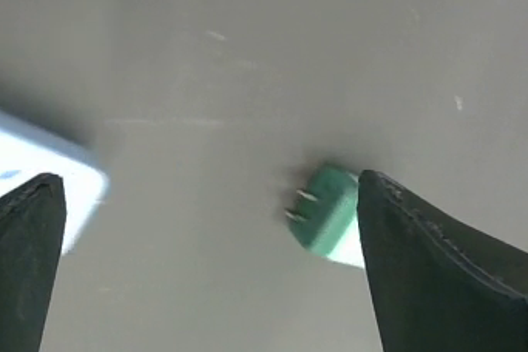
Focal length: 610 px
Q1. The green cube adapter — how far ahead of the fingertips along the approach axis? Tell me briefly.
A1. About 67 mm, forward only.

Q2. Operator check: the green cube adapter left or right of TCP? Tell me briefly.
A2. The answer is right.

